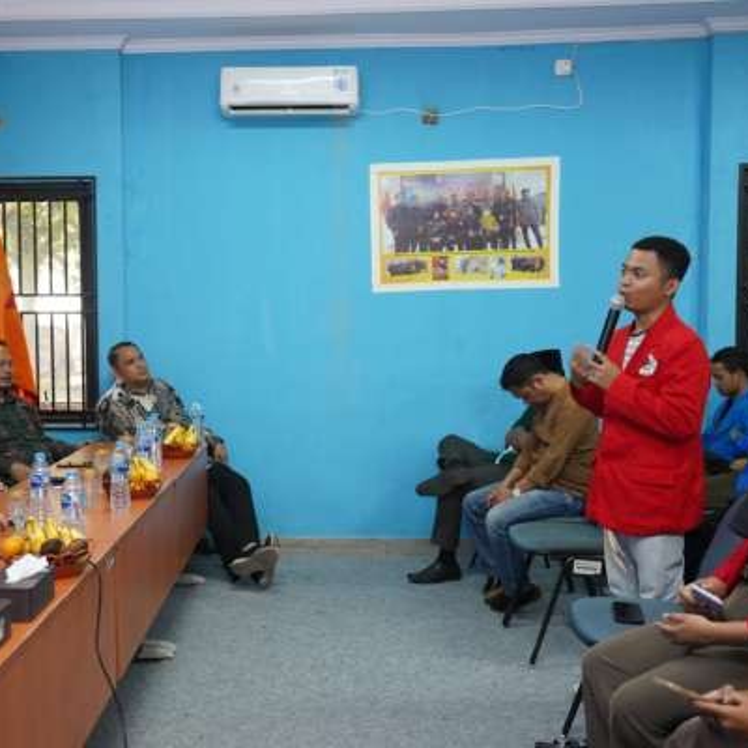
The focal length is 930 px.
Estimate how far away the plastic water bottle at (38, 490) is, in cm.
279.1
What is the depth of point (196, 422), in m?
4.762
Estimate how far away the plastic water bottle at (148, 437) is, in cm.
374.8
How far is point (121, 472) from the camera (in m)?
3.074
